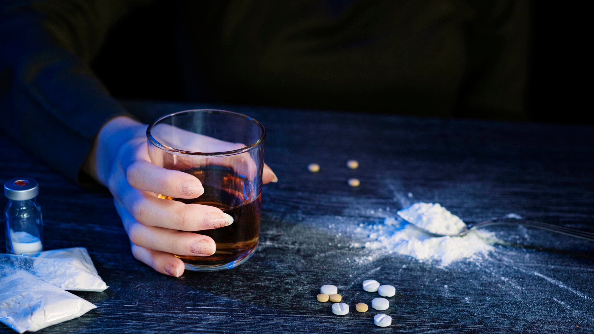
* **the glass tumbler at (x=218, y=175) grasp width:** 2.9 inches.
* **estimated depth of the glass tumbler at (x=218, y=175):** 17.8 inches.
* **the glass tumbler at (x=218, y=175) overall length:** 4.1 inches.
